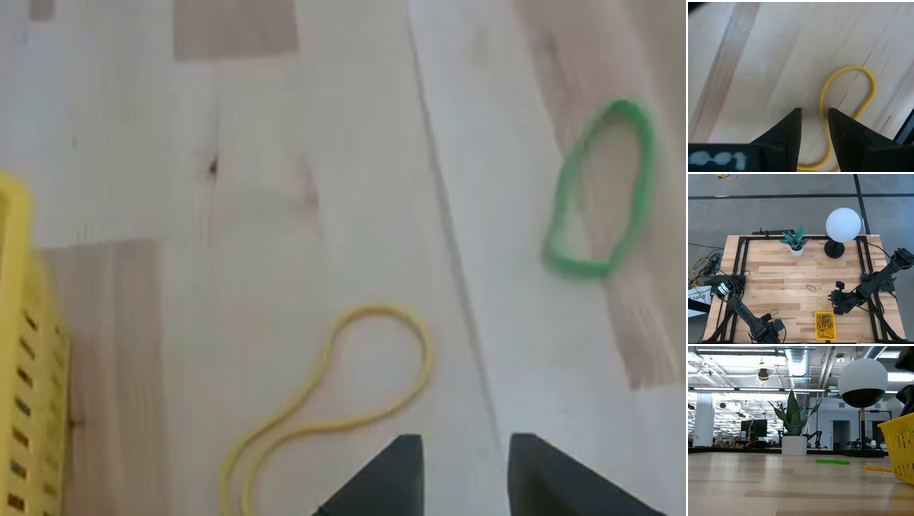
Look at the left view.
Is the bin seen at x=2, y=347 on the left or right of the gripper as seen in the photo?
left

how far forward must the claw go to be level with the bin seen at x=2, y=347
roughly 2.0 cm

